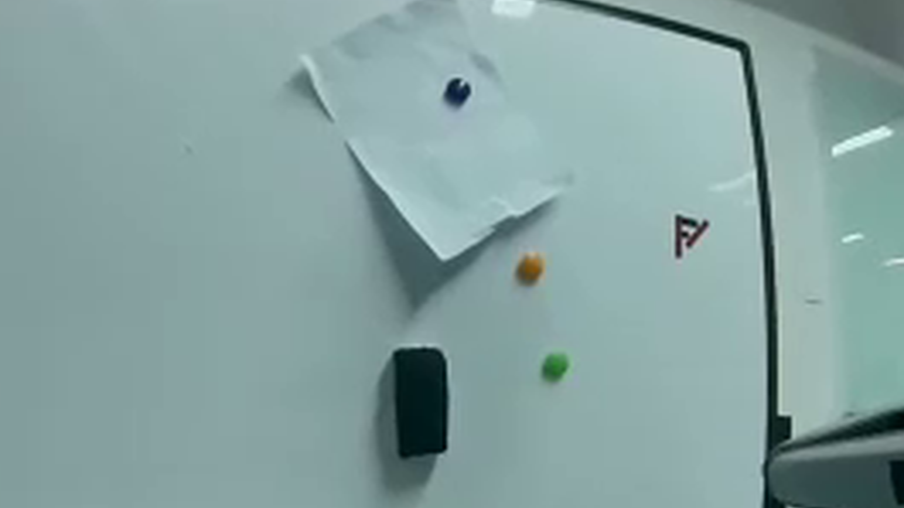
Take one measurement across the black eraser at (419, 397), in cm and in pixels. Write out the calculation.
True size: about 11.2 cm
Edges: (419, 349), (419, 455)
Size in pixels = 455 - 349 = 106 px
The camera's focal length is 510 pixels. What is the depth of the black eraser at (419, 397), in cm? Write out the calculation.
Depth = focal length * true size / size in pixels = 510 * 11.2 / 106 = 53.9 cm
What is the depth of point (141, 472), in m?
0.503
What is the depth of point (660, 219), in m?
0.641
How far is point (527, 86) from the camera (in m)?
0.622
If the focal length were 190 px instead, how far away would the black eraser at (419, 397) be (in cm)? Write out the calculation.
Depth = focal length * true size / size in pixels = 190 * 11.2 / 106 = 20.1 cm
